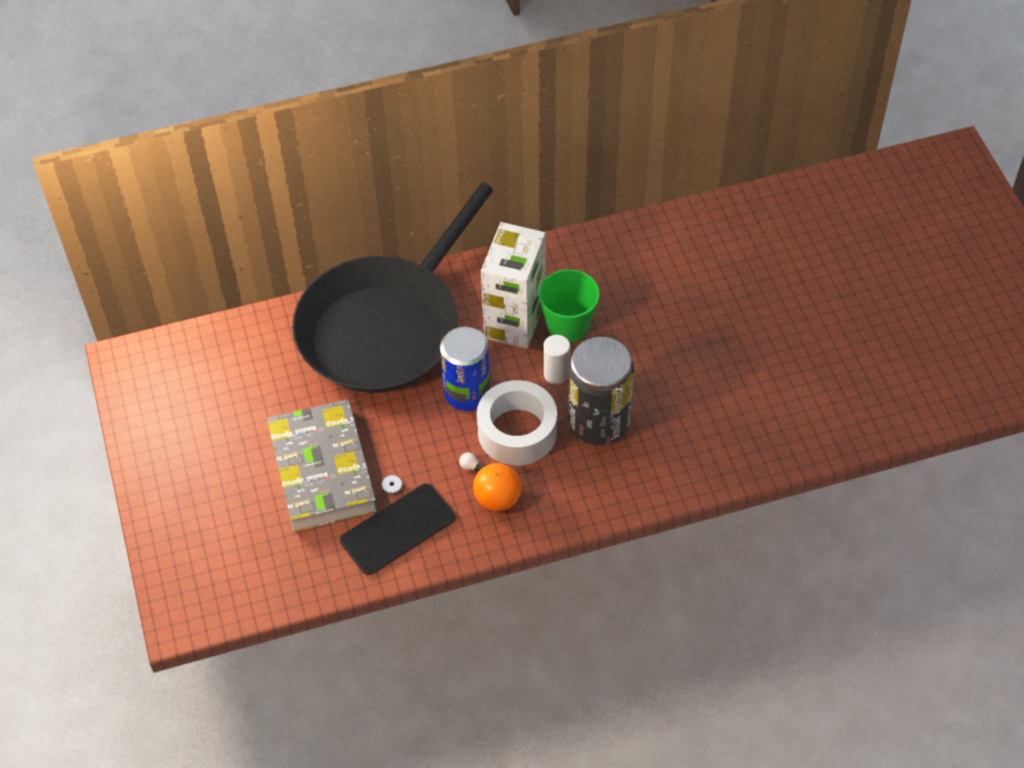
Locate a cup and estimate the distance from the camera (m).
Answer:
[568,303], 2.587 m

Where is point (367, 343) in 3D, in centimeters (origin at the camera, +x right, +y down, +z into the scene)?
(-21.2, -5.9, 256.5)

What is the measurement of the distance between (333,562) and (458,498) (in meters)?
0.194

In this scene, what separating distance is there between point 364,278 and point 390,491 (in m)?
0.370

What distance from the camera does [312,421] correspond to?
2455 millimetres

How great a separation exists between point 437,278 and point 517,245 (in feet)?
0.556

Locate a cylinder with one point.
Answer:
[556, 359]

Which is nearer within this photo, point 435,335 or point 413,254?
point 435,335

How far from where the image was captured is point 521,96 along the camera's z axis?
2.832 m

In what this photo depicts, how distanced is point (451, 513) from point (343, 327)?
1.183ft

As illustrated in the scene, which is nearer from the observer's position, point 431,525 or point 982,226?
point 431,525

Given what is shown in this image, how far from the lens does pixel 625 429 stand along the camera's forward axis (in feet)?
8.059

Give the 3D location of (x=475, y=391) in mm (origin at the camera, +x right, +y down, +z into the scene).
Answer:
(-51, 11, 2459)

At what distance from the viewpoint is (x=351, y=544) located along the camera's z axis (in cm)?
237.0

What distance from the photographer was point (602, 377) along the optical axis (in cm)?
234.8

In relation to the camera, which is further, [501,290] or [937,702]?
[937,702]

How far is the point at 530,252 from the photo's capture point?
2.456 meters

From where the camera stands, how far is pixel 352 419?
2.456 metres

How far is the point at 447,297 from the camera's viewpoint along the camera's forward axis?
2566 millimetres
